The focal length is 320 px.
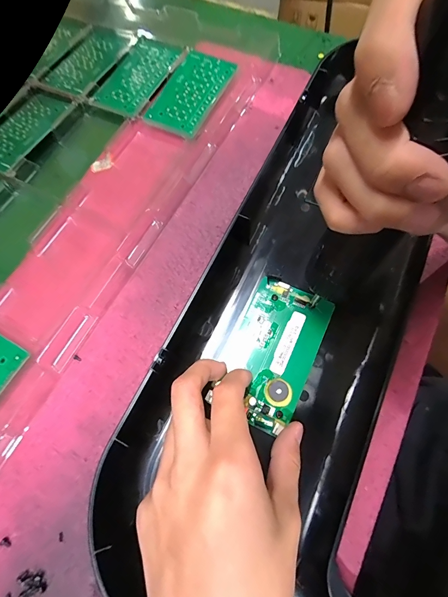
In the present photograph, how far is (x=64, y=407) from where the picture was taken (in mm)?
239

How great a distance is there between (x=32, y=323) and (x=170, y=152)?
20.2 cm

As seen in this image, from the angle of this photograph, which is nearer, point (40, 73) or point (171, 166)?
point (171, 166)

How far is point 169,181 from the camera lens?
12.10 inches

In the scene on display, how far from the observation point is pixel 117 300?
0.267 metres

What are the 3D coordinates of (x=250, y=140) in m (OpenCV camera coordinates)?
(0.027, -0.159, 0.325)

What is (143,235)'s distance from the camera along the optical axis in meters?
0.288

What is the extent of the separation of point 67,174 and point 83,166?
0.018 meters

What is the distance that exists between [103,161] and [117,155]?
0.049 ft

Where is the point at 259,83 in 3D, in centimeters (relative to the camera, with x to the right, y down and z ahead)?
(3.8, -23.3, 34.9)

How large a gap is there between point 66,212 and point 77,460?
8.35 inches

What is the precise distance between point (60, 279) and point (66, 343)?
62 mm

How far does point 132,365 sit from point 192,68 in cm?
31.8

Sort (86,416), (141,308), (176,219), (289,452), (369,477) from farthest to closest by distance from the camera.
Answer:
(176,219) > (141,308) > (86,416) > (369,477) > (289,452)

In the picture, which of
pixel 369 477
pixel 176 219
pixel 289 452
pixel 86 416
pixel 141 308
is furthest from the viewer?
pixel 176 219

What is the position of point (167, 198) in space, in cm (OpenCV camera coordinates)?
(-5.3, -9.3, 30.1)

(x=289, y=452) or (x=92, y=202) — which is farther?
(x=92, y=202)

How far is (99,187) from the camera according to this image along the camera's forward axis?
0.311 m

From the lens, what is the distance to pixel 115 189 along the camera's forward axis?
310mm

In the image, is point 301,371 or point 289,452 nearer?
point 289,452

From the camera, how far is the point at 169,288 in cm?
27.1

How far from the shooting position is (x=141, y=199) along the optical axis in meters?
0.302

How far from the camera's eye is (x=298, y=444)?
0.201 meters
